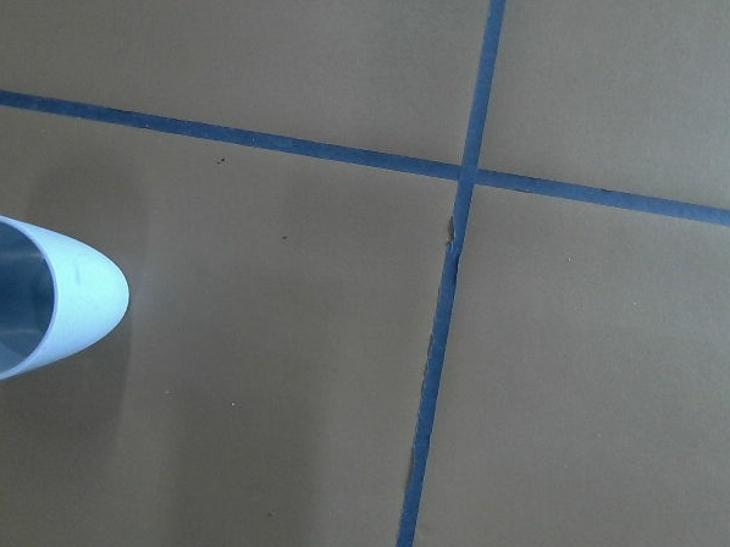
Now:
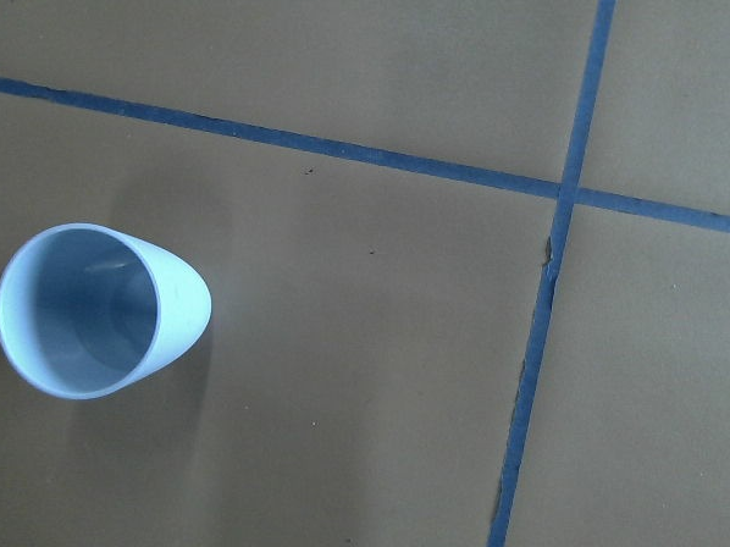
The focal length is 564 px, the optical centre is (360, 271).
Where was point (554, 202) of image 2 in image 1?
[456, 183]
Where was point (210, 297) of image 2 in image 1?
[127, 286]
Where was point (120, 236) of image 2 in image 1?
[16, 224]
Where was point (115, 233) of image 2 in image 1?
[11, 221]
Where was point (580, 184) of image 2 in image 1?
[479, 166]
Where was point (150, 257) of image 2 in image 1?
[48, 244]
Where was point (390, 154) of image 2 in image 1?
[298, 142]
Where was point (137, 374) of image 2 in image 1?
[37, 358]
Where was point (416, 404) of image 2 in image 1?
[331, 381]
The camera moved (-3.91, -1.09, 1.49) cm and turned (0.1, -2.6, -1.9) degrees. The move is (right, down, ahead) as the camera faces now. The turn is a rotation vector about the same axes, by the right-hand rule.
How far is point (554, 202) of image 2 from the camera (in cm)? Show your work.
In image 1: (456, 183)
Lens distortion: small
Without the rotation = (456, 183) rotated by (-0.1, 2.6, 1.9) degrees = (485, 187)
Shift in x = 485 - 554 = -69 px
Pixels from centre = 485 - 360 = 125 px
Depth = (focal length × move right - pixels from centre × move ahead) / shift = (564 × (-3.91) - 125 × 1.49) / (-69) = (-2205.24 - 186.25) / (-69) = -2391.49 / (-69) = 34.7 cm
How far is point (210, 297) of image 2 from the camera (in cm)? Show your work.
In image 1: (127, 286)
Lens distortion: small
Without the rotation = (127, 286) rotated by (-0.1, 2.6, 1.9) degrees = (156, 280)
Shift in x = 156 - 210 = -54 px
Pixels from centre = 156 - 360 = -204 px
Depth = (focal length × move right - pixels from centre × move ahead) / shift = (564 × (-3.91) - (-204) × 1.49) / (-54) = (-2205.24 - (-303.96)) / (-54) = -1901.28 / (-54) = 35.2 cm
